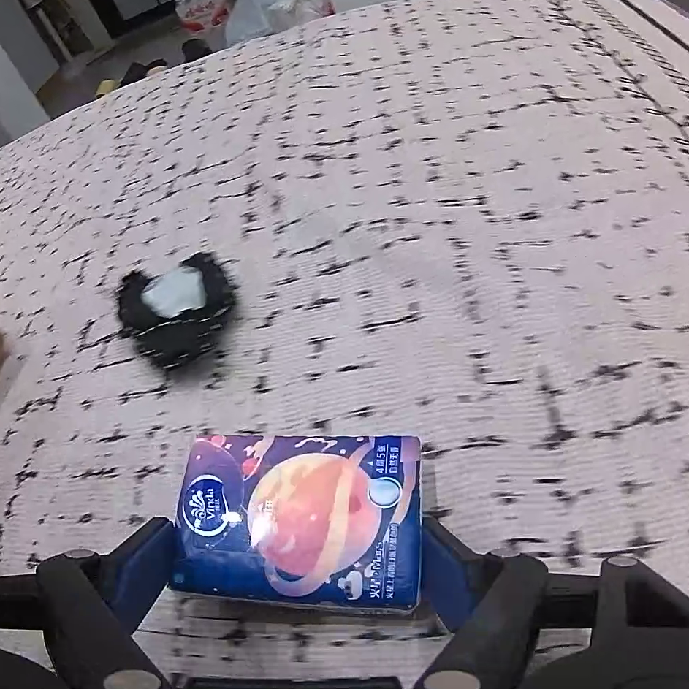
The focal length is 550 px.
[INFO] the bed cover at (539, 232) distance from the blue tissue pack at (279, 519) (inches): 7
